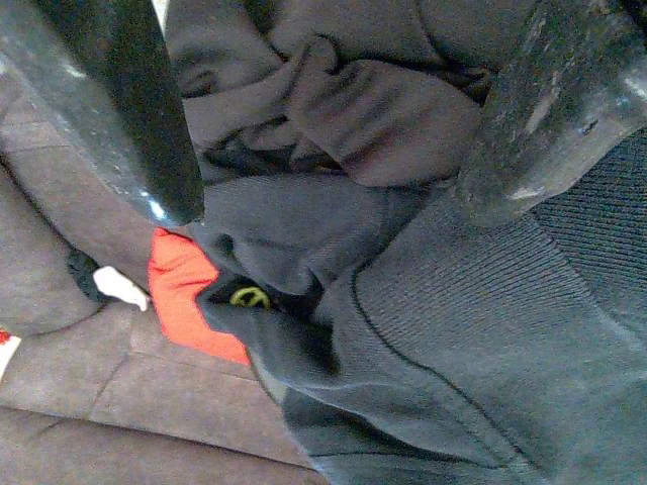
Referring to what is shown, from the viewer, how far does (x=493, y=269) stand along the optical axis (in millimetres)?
105

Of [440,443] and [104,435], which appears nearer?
[440,443]

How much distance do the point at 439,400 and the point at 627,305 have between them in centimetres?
6.0

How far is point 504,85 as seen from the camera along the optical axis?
0.075m

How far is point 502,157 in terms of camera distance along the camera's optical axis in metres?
0.077

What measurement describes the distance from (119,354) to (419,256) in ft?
3.436

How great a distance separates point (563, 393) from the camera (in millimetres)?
130

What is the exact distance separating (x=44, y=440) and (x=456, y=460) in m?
1.144

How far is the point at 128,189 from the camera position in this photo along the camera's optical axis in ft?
0.247

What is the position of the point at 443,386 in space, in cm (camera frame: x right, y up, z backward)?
(3.7, -4.3, -12.8)

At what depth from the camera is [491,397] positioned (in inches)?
5.15

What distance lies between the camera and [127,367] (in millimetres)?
980

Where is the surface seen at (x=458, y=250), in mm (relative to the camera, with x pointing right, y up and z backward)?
(36, 0, -108)

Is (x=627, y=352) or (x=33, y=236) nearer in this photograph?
(x=627, y=352)

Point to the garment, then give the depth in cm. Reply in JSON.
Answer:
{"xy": [426, 332], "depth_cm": 11.5}

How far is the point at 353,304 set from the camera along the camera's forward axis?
125 mm

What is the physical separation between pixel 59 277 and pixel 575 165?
3.422 feet
